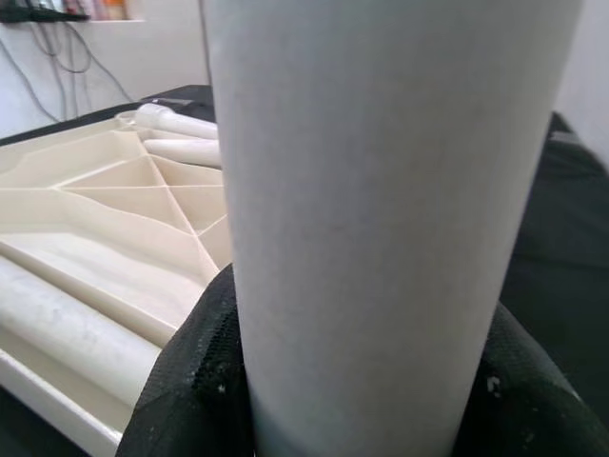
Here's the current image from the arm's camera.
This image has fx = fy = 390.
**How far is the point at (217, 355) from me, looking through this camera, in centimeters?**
6 centimeters

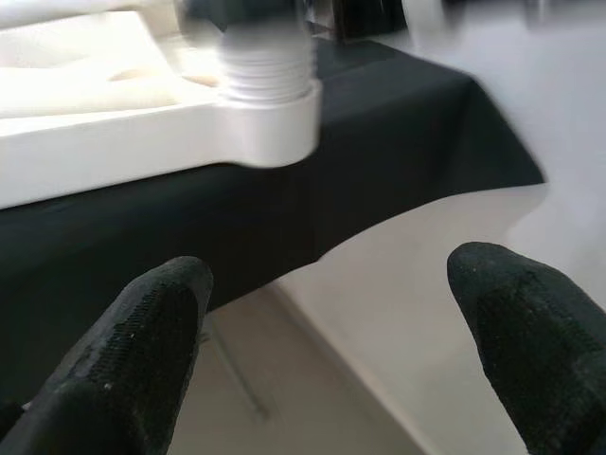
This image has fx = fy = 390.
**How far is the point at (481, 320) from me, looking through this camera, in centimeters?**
9 centimeters

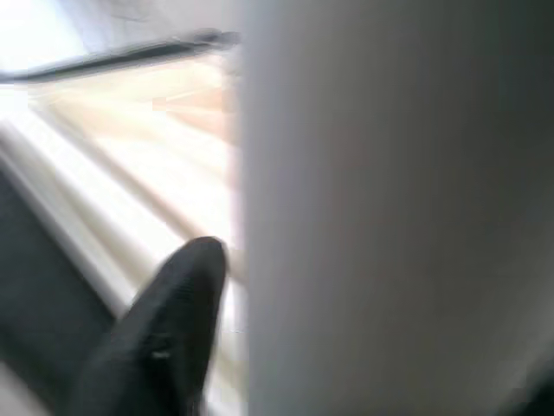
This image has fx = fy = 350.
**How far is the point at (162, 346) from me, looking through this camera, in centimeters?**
6 centimeters

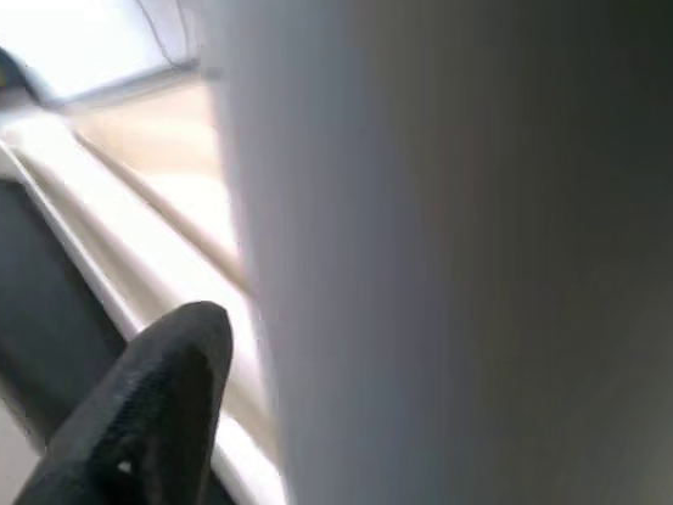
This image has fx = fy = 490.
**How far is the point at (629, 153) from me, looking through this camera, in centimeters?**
4 centimeters

